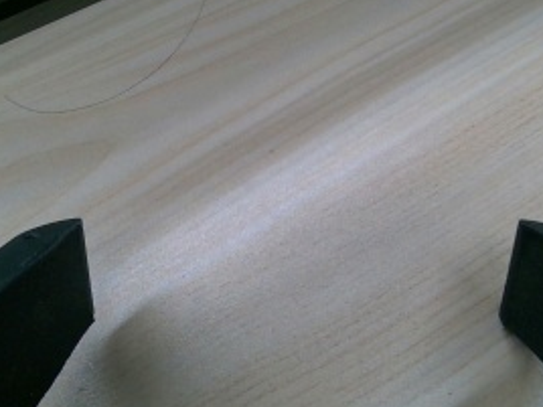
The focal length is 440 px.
1. Of the spot at 102,75 and the spot at 288,274, which has the smaller depth?
(1) the spot at 288,274 (2) the spot at 102,75
(1) the spot at 288,274
2. how far between the spot at 357,223 and the spot at 351,373
(1) 6.4 cm (2) 3.1 cm (3) 4.4 cm (4) 2.1 cm
(3) 4.4 cm
3. Which is nearer to the camera, would you say: the spot at 302,177 or the spot at 319,21?
(1) the spot at 319,21 (2) the spot at 302,177
(2) the spot at 302,177
4. Using depth, how far is the spot at 319,21 from the spot at 302,177?
(1) 1.6 cm (2) 3.4 cm (3) 0.8 cm (4) 7.3 cm
(4) 7.3 cm
5. Checking: how far is the spot at 357,223 from my camera right now?
(1) 19.7 cm (2) 6.6 cm (3) 13.6 cm (4) 9.5 cm
(3) 13.6 cm
6. Compute the depth of the spot at 351,373 in camera coordinates.
(1) 7.1 cm (2) 11.6 cm
(2) 11.6 cm
7. Calculate the distance from the spot at 102,75 to the spot at 521,154.
(1) 15.4 cm (2) 28.3 cm
(1) 15.4 cm
